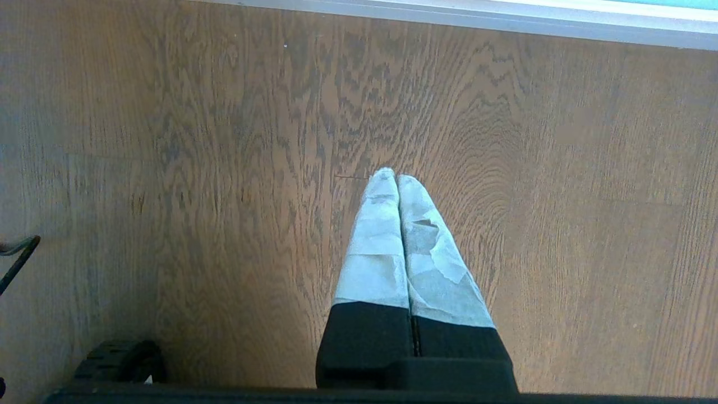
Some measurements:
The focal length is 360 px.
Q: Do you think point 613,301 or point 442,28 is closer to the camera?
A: point 442,28
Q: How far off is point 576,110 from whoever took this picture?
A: 53 cm
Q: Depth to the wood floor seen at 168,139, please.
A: 53 cm
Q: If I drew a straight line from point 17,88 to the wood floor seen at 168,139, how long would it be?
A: 22 cm
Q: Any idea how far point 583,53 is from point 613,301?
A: 39 cm
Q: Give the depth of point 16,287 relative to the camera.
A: 57 cm
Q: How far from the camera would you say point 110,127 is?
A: 53 cm
